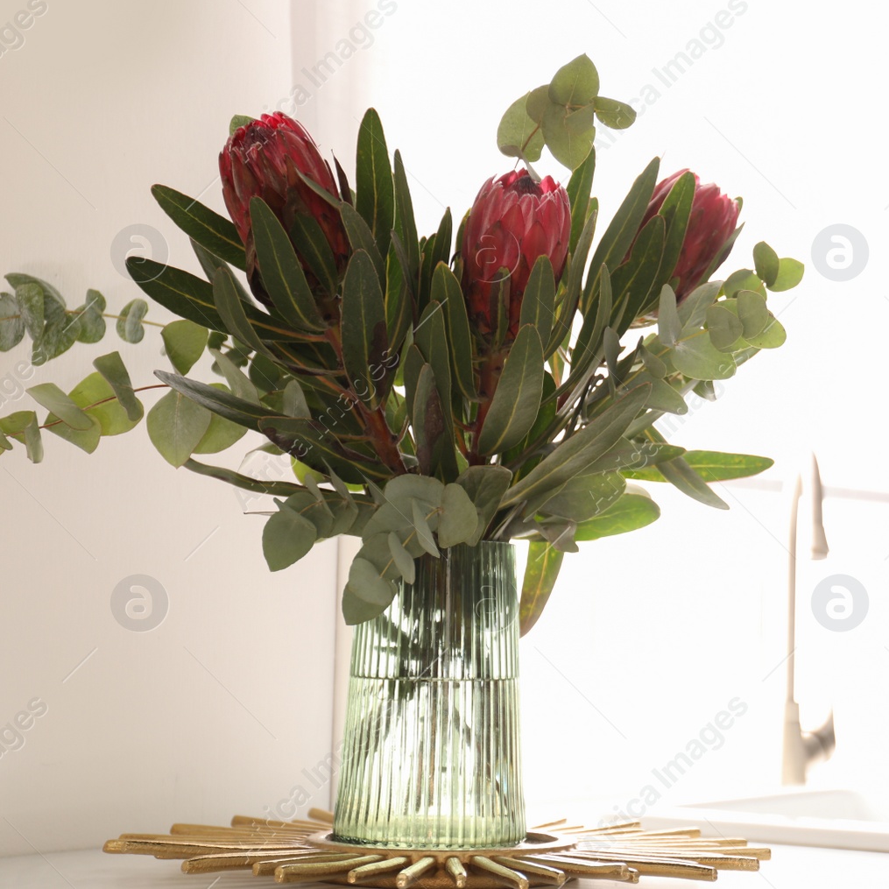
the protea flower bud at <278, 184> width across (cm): 7.5
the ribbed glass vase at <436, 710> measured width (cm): 12.4
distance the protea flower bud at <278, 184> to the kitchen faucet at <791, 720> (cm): 118.8
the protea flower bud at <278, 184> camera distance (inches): 61.0
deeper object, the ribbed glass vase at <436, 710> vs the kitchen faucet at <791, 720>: kitchen faucet
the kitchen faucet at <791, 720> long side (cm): 37.2
